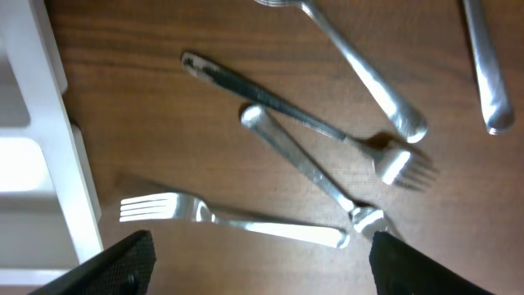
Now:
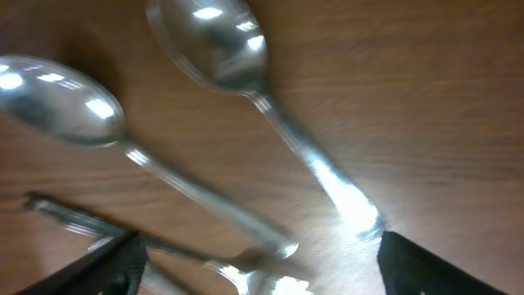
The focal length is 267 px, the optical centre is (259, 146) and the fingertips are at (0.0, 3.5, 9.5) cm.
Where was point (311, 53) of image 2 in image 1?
out of view
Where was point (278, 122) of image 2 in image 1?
out of view
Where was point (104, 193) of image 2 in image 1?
[264, 59]
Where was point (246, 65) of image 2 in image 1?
out of view
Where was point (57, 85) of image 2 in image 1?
out of view
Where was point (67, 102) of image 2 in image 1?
out of view
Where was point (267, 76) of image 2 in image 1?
out of view
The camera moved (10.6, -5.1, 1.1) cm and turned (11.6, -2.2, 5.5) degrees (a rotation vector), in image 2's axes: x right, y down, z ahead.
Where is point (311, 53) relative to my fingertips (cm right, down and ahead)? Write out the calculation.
In image 1: out of view, so can't triangulate
Depth by eye ≈ 14.9 cm
Right of the camera = (x - centre x) × depth / focal length = (311 - 259) × 14.9 / 267 = 2.9 cm
Down from the camera = (y - centre y) × depth / focal length = (53 - 146) × 14.9 / 267 = -5.2 cm
From the fingertips = (right, down, depth) - fingertips = (2.9, -5.2, 14.9) - (0.0, 3.5, 9.5) = (2.9, -8.7, 5.4) cm
If I closed now, would that point be between the fingertips? no
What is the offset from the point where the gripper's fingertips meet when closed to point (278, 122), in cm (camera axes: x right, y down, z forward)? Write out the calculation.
In image 1: out of view, so can't triangulate
Depth by eye ≈ 15.8 cm
Right of the camera = (x - centre x) × depth / focal length = (278 - 259) × 15.8 / 267 = 1.1 cm
Down from the camera = (y - centre y) × depth / focal length = (122 - 146) × 15.8 / 267 = -1.4 cm
From the fingertips = (right, down, depth) - fingertips = (1.1, -1.4, 15.8) - (0.0, 3.5, 9.5) = (1.1, -4.9, 6.3) cm
If I closed now, would that point be between the fingertips? no
